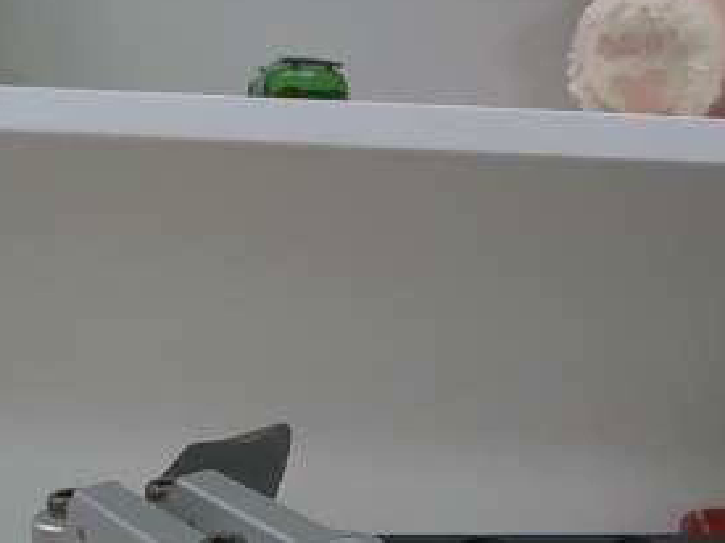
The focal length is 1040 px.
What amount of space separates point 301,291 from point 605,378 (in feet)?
0.651

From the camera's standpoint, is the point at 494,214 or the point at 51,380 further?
the point at 51,380

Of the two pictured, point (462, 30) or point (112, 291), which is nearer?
point (462, 30)

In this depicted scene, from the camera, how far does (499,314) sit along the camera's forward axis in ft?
2.141

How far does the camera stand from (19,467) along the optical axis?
2.328 feet

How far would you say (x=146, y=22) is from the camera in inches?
26.21

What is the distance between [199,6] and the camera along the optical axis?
66.0 centimetres

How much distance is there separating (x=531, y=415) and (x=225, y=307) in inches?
8.08

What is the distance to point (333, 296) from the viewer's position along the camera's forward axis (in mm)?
668

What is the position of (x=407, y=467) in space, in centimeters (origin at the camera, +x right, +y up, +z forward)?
(2.9, -12.4, 67.1)

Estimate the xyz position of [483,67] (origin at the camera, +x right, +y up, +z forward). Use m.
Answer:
(0.075, 0.127, 0.638)

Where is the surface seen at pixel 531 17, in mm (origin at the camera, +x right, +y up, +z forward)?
(104, 157, 630)

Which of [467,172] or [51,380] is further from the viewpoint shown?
[51,380]

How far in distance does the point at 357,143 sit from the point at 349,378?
0.927ft

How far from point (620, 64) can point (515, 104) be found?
20.5cm

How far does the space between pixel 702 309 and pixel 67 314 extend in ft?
1.323

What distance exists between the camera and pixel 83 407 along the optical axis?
0.699 m

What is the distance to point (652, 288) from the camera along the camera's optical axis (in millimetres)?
637

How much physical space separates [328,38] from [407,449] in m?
0.264

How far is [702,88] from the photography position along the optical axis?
0.430 metres

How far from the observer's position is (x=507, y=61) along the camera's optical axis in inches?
25.02
